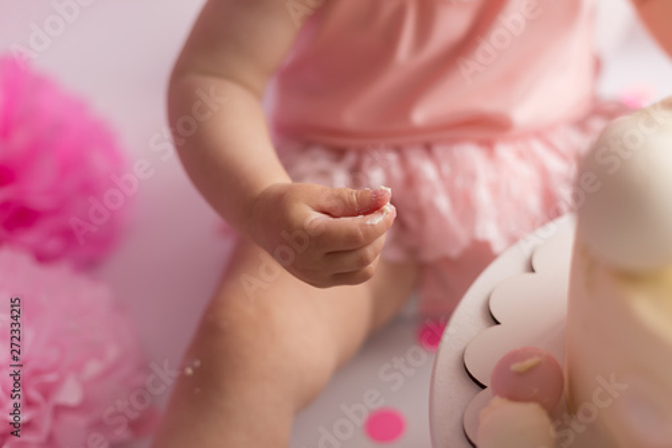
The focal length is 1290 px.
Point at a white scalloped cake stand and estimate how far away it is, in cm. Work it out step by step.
Position in the image: (484, 341)
Endpoints: (433, 445), (570, 217)
Size in pixels = √((570 - 433)² + (445 - 217)²) = 266 px
Physical size ≈ 14.2 cm
Distance = focal length × physical size / size in pixels = 1290 × 14.2 / 266 = 68.9 cm
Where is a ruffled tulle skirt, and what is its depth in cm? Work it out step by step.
Position in the image: (458, 194)
Endpoints: (295, 180), (571, 183)
Size in pixels = √((571 - 295)² + (183 - 180)²) = 276 px
Physical size ≈ 18.8 cm
Distance = focal length × physical size / size in pixels = 1290 × 18.8 / 276 = 87.9 cm
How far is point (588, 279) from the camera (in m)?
0.595
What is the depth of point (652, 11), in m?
0.714
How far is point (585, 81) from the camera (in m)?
0.908
